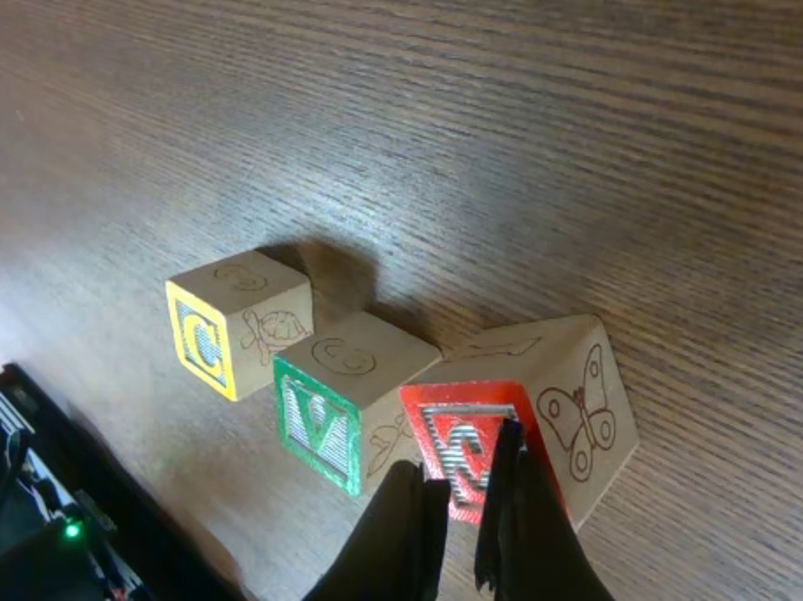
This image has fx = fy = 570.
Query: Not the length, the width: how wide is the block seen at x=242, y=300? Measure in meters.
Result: 0.044 meters
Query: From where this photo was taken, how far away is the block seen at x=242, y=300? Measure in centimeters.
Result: 15.5 centimeters
